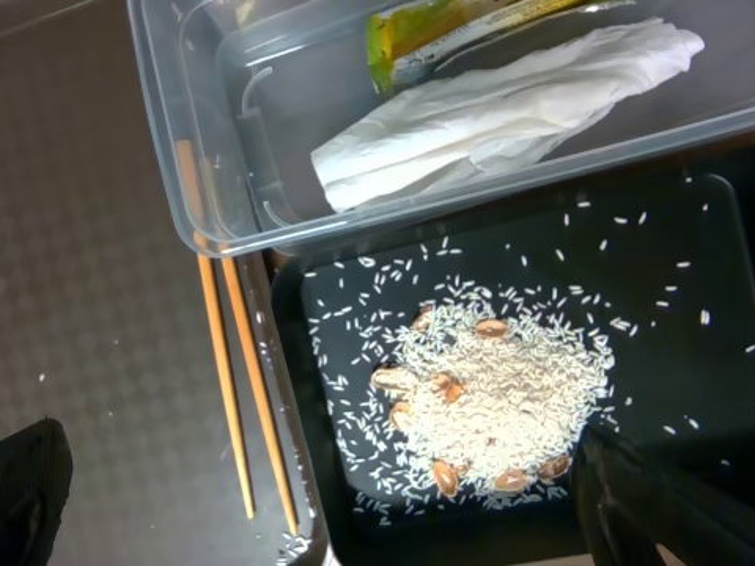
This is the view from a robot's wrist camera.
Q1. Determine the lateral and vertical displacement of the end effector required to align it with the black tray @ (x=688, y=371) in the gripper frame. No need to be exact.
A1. right by 21 cm, then down by 9 cm

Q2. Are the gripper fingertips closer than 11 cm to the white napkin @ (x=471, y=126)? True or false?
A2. false

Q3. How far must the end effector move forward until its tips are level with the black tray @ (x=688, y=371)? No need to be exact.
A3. roughly 17 cm

